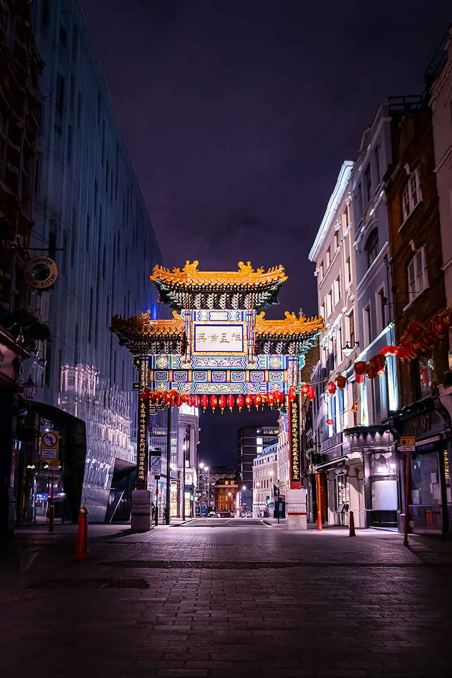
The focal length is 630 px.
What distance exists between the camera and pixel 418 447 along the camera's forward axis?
25.3 m

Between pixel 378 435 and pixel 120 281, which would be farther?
pixel 120 281

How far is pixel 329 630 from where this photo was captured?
6.77 m

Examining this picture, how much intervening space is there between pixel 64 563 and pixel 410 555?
861 centimetres

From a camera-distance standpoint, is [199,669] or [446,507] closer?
[199,669]

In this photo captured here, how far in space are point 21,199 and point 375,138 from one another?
18.7m

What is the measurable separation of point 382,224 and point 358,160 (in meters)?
7.41

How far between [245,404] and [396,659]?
26624mm

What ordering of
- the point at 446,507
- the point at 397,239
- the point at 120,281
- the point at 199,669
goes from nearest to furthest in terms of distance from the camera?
the point at 199,669 → the point at 446,507 → the point at 397,239 → the point at 120,281

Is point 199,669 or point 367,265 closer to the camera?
point 199,669

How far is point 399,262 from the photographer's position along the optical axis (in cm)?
2827

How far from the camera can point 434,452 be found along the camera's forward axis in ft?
78.5

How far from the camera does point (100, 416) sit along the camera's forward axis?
42594mm

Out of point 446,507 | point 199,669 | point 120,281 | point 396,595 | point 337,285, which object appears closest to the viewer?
point 199,669

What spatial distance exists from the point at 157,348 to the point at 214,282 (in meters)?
4.60

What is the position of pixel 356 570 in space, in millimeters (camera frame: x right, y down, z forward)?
(2640, 4682, 12656)

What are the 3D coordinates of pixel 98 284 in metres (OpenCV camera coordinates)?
(-8.79, -3.76, 43.25)

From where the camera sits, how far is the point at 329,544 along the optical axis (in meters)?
20.5

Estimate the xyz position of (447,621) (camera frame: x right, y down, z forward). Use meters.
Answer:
(2.51, 3.20, 7.11)

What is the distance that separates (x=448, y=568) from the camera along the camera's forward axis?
42.8 ft

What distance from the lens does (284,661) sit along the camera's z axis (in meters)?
5.47

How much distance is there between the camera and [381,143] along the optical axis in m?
31.9

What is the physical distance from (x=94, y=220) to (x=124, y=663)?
39084 mm
